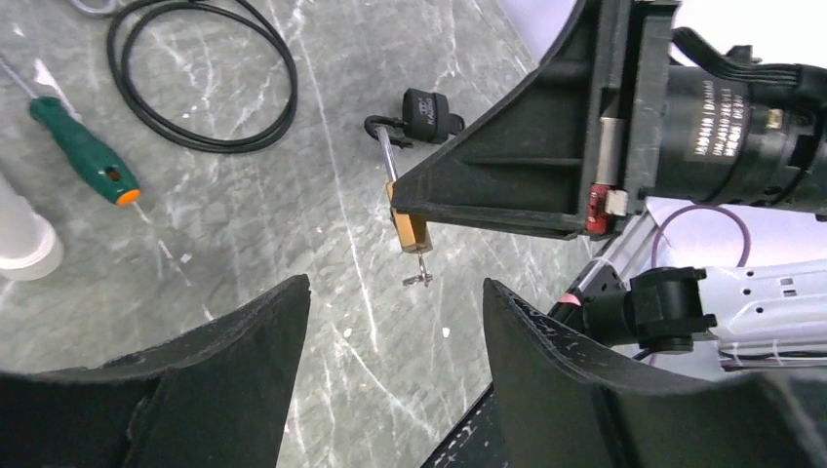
**To make the centring error on the white cylinder at (29, 243) worse, should the camera be rotated left or right?**
right

**If detections are sorted by top-left-origin y in descending order, which comes first, the white cylinder at (29, 243) or the green-handled screwdriver at (98, 166)?**
the white cylinder

**Trimming the image from the top edge downward, which of the green-handled screwdriver at (98, 166) or the white cylinder at (29, 243) stays visible longer?**
the white cylinder

**Would it be wrong to say the white cylinder at (29, 243) is in the right half of the picture?**
yes

**Going by the picture, should the green-handled screwdriver at (98, 166) be shifted right or left to make it more off-centre?**
left

